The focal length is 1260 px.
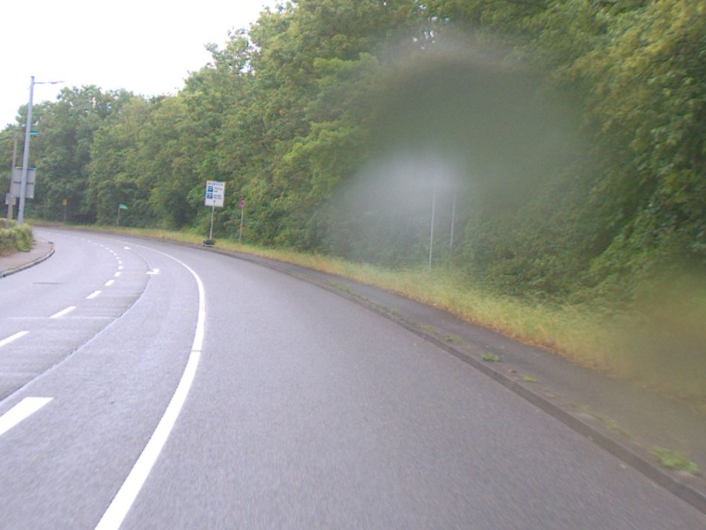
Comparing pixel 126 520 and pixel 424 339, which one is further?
pixel 424 339

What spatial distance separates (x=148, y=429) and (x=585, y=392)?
4186mm

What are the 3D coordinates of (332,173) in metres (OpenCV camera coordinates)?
(-0.80, -3.33, 47.70)

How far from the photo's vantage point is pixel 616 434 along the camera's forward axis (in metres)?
9.34

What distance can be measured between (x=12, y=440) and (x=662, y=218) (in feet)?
40.4

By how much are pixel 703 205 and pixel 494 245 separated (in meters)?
16.3

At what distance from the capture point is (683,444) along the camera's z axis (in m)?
8.33

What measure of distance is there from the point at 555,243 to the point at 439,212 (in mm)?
12892

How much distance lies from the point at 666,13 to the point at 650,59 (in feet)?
2.34

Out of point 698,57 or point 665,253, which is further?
point 665,253

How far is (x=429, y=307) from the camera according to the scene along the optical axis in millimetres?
24828

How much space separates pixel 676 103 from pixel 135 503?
9169 millimetres

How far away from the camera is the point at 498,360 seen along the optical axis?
47.4 ft

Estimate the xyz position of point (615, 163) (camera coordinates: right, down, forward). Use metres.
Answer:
(4.61, -1.70, 22.07)

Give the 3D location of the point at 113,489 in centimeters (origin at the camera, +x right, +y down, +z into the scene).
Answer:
(-144, 128, 756)

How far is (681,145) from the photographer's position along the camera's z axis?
691 inches

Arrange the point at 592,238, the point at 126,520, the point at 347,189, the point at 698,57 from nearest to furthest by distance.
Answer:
the point at 126,520 → the point at 698,57 → the point at 592,238 → the point at 347,189

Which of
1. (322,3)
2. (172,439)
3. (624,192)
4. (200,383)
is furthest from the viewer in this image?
(322,3)

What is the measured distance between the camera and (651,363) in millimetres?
12730

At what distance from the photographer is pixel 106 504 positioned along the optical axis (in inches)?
279

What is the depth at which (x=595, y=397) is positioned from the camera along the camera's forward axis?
11399mm

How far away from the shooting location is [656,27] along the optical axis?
15.0 meters

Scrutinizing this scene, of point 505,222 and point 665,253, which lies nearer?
point 665,253
